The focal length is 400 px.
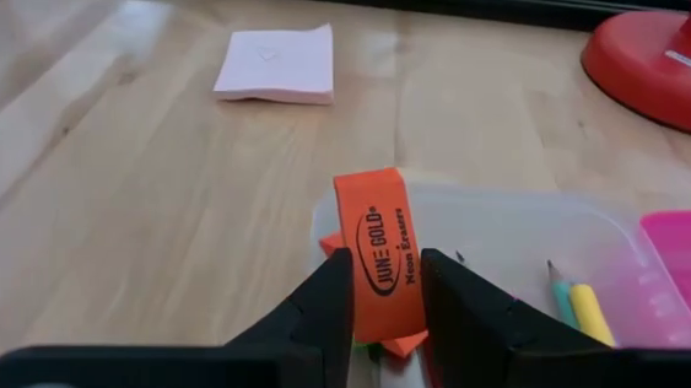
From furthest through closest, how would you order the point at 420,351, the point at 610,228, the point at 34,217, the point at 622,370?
1. the point at 34,217
2. the point at 610,228
3. the point at 420,351
4. the point at 622,370

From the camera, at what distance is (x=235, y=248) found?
182 millimetres

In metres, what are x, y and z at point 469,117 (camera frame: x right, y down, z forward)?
(0.081, -0.050, 0.260)

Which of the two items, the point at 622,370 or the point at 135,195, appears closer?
the point at 622,370

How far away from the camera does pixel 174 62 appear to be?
28.1 cm

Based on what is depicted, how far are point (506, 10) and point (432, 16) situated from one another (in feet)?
0.215

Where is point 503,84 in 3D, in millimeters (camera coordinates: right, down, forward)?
(116, -80, 291)

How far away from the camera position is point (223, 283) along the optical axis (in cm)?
17.0

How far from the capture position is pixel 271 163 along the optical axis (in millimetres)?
219

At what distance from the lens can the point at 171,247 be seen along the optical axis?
179 millimetres

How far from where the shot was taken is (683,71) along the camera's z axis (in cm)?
26.6

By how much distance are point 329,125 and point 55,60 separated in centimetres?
19.8

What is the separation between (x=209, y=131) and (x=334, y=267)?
170mm

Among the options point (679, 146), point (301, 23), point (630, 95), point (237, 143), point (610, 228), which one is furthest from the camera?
point (301, 23)

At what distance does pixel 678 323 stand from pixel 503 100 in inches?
7.03

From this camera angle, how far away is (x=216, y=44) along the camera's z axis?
301 millimetres

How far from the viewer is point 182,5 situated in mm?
341

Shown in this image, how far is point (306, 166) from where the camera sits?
0.723ft

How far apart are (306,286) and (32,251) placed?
15.9cm

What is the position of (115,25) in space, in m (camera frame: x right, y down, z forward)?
(-0.180, -0.132, 0.310)

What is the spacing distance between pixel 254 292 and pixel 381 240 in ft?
0.279

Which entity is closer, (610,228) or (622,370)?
(622,370)

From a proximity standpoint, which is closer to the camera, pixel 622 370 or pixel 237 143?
pixel 622 370
